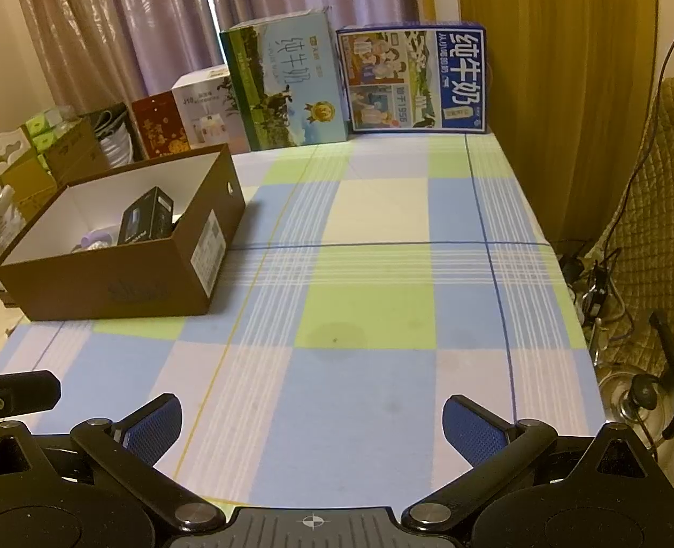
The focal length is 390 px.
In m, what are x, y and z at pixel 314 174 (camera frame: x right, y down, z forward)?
(-0.038, -0.174, 0.690)

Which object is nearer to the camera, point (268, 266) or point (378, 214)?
point (268, 266)

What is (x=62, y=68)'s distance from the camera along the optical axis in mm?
1513

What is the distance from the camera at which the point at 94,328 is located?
46.9 centimetres

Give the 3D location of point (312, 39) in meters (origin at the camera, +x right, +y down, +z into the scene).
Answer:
(-0.038, -0.421, 0.632)

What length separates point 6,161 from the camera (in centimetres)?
120.0

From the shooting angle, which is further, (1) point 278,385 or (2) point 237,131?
(2) point 237,131

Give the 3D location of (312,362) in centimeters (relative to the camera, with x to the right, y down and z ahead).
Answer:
(-2.4, 8.7, 39.2)

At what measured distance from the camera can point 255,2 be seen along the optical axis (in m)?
1.319

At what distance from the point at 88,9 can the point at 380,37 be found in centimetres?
157.8

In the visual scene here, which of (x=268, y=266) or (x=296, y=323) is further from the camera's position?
(x=268, y=266)

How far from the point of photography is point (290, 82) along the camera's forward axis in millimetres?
694

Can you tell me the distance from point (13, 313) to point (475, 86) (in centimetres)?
142.5

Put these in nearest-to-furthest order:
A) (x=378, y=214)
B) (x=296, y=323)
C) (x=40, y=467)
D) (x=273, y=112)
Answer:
(x=40, y=467) < (x=296, y=323) < (x=378, y=214) < (x=273, y=112)

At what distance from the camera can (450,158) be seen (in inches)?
26.63

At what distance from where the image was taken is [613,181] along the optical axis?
854 mm

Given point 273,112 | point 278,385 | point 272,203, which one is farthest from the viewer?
point 273,112

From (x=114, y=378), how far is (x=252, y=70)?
586mm

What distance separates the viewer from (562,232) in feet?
3.217

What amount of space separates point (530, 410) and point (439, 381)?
0.090 meters

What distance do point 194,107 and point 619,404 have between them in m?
0.907

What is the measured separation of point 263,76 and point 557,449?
2.493 ft

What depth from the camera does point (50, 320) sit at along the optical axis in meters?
0.491
